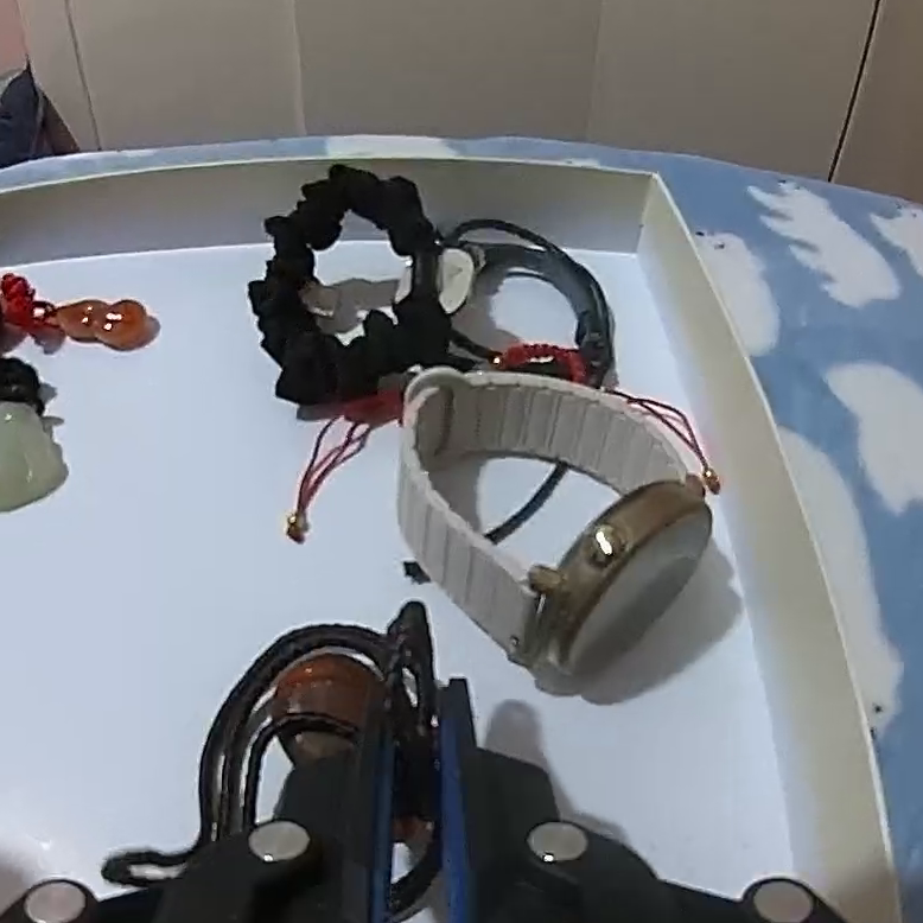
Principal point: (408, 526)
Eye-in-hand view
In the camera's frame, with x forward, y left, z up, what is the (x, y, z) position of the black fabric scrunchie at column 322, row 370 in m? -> (0.189, 0.024, 0.037)
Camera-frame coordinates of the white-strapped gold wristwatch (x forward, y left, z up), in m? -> (0.126, -0.029, -0.018)
